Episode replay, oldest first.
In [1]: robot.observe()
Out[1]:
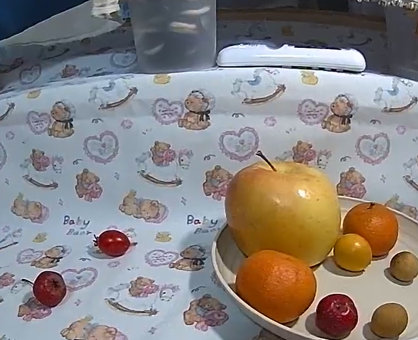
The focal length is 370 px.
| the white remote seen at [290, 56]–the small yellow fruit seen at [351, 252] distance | 18 centimetres |
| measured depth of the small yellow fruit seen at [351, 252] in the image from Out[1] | 26 centimetres |
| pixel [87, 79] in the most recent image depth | 36 centimetres |
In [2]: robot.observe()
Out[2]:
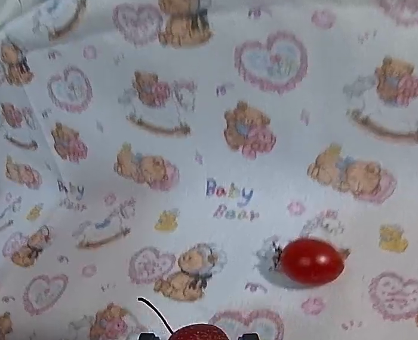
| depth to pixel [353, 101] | 17 centimetres |
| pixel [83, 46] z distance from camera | 20 centimetres |
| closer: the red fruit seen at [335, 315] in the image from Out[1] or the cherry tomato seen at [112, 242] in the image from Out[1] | the red fruit |
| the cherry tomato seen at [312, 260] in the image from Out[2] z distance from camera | 15 centimetres |
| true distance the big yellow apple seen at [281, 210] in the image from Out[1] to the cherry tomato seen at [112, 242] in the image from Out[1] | 15 centimetres |
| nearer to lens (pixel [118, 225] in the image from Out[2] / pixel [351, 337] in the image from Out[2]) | pixel [351, 337] in the image from Out[2] |
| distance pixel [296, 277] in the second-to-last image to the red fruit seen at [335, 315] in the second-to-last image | 4 centimetres |
